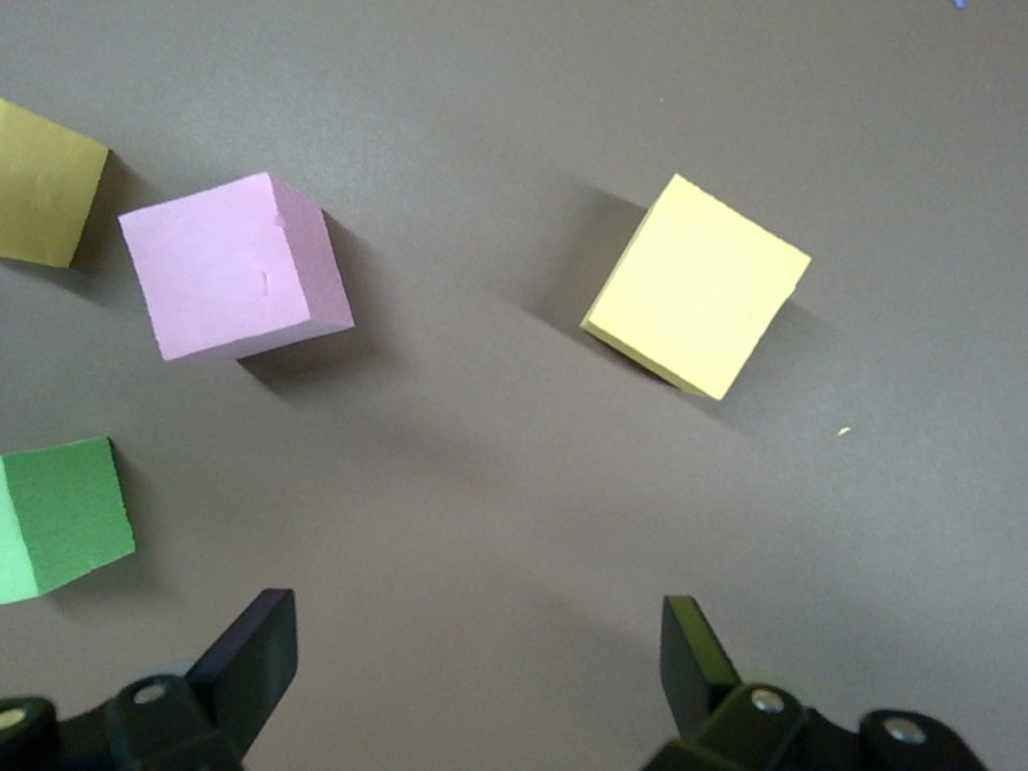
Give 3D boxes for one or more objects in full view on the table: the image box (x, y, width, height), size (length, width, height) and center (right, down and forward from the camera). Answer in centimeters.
1. pink cube: [119, 173, 234, 187], [6.6, 6.3, 5.9], [-11.2, -4.6, 27.1] cm

